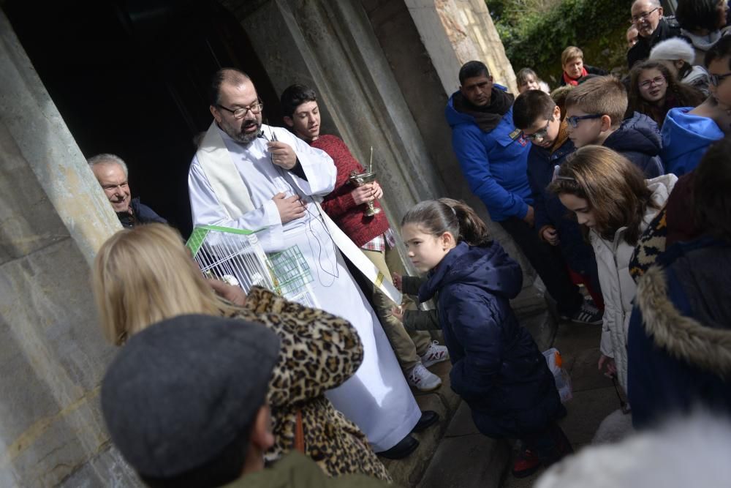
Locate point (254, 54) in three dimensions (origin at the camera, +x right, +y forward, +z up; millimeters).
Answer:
(-769, 3932, 1315)

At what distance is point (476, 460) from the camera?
9.64 ft

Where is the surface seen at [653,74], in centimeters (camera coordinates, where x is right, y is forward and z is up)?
(182, 359, 108)

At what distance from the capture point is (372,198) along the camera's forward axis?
3375 mm

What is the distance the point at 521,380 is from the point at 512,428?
0.22 m

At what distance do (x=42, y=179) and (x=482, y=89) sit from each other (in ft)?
9.41

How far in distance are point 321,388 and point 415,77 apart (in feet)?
10.6

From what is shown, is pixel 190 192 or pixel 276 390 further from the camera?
pixel 190 192

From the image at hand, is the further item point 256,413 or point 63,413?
point 63,413

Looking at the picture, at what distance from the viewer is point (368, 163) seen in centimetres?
421

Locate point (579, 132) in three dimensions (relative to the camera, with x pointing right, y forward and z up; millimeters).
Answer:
(1107, 2932, 579)

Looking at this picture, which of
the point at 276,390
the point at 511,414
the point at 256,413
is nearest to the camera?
the point at 256,413

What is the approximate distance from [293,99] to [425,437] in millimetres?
2125

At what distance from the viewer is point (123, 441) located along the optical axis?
943 millimetres

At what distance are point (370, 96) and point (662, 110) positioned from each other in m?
1.96

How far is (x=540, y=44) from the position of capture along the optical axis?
1255cm

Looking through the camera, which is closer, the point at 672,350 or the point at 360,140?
the point at 672,350

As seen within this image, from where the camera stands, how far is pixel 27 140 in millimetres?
2104

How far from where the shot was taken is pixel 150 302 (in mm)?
1513

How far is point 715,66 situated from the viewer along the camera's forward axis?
2.49 meters

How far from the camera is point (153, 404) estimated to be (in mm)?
932

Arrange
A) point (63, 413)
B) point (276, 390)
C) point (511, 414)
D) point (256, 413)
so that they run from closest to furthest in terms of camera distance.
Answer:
point (256, 413) < point (276, 390) < point (63, 413) < point (511, 414)

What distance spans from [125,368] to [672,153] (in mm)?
2702
